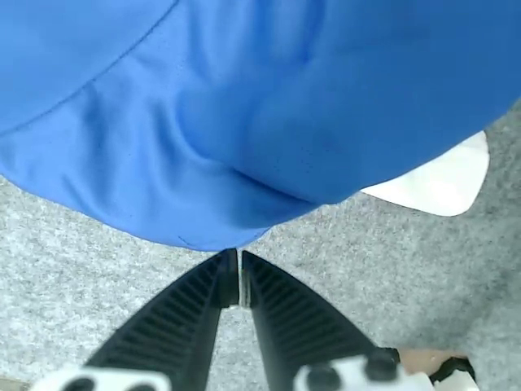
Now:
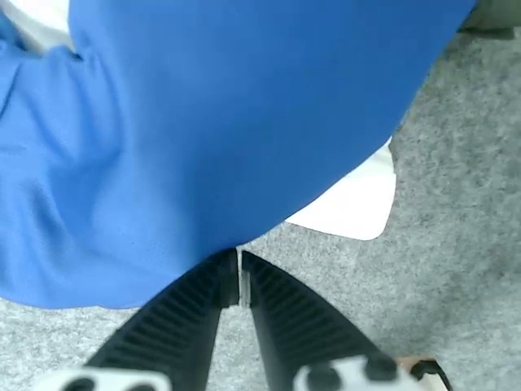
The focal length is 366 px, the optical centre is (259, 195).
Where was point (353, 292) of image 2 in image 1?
[408, 275]
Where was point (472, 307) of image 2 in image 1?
[513, 308]
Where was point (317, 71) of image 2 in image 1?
[486, 21]
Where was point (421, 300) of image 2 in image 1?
[468, 293]
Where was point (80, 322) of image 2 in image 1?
[132, 271]
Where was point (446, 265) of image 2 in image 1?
[499, 262]
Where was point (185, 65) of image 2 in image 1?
out of view
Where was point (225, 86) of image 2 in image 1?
[417, 13]
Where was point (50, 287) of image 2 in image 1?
[157, 207]
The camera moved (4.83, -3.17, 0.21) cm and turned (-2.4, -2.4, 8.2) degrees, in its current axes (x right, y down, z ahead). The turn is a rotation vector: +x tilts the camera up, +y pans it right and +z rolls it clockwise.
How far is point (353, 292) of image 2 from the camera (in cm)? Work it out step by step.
Match in image 1: (408, 275)
Lens distortion: small
With the camera's turn undone = (408, 275) rotated by (2.4, 2.4, -8.2) degrees = (434, 237)
Disparity in x = 434 - 353 = 81 px
Pixels from centre = 434 - 259 = 175 px
Depth = (focal length * move right - pixels from centre * move ahead) / disparity = (366 * 4.83 - 175 * 0.21) / 81 = (1767.78 - 36.75) / 81 = 1731.03 / 81 = 21.4 cm
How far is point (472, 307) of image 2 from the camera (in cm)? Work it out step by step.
Match in image 1: (513, 308)
Lens distortion: small
With the camera's turn undone = (513, 308) rotated by (2.4, 2.4, -8.2) degrees = (547, 256)
Disparity in x = 547 - 472 = 75 px
Pixels from centre = 547 - 259 = 288 px
Depth = (focal length * move right - pixels from centre * move ahead) / disparity = (366 * 4.83 - 288 * 0.21) / 75 = (1767.78 - 60.48) / 75 = 1707.3 / 75 = 22.8 cm
